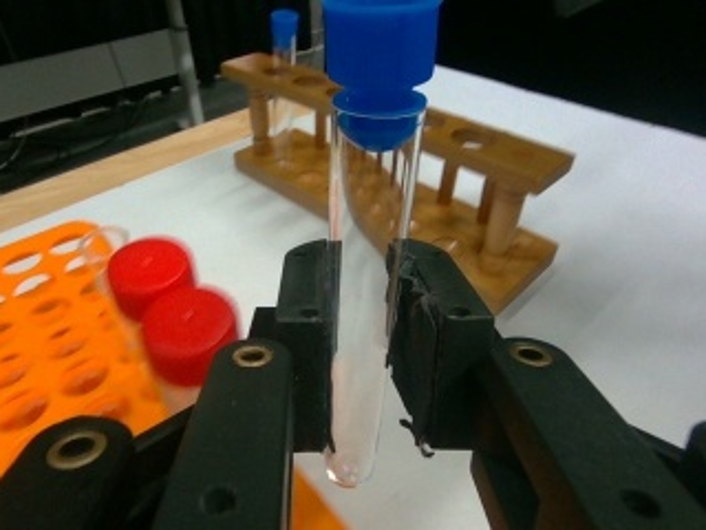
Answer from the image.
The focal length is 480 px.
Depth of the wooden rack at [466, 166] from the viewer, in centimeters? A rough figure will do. The wooden rack at [466, 166] sits about 24 cm away.
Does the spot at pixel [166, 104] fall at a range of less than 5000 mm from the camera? Yes.
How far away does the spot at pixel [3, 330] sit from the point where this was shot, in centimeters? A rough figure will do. I'd say 19 cm.
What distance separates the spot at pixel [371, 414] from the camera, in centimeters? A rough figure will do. It's about 9 cm away.
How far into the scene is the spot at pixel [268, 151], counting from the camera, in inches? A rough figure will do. The camera is 15 in from the spot at pixel [268, 151].
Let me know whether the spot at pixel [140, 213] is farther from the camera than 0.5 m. No.
